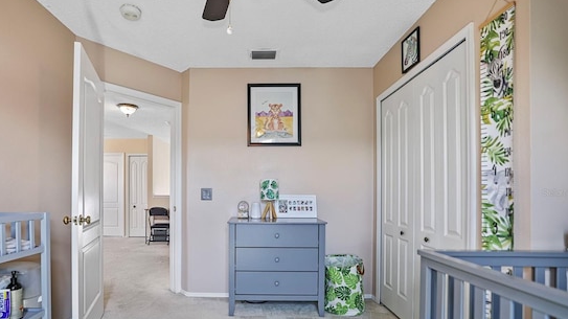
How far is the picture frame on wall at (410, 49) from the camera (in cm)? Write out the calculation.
Opposite edges: (418, 26), (403, 73)
True span: about 37.9 cm
Apparent span = sqrt((418 - 403)^2 + (73 - 26)^2) = 49 px
Focal length: about 280 px
Depth = focal length * true span / apparent span = 280 * 37.9 / 49 = 216.6 cm
